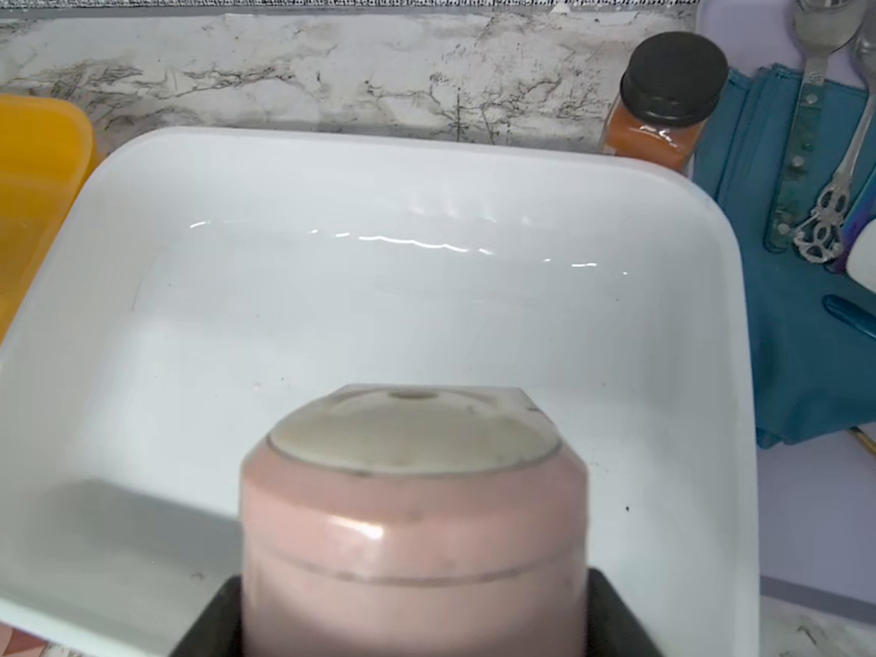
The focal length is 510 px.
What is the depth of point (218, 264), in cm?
35.9
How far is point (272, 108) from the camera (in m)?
0.415
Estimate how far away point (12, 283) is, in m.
0.383
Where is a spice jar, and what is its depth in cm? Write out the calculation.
Pixel: (676, 76)
Edge pixels: (620, 83), (710, 114)
Span in pixels = sqrt((710 - 620)**2 + (114 - 83)**2) = 95 px
Actual span ~ 4.2 cm
Depth = focal length * actual span / span in pixels = 510 * 4.2 / 95 = 22.5 cm
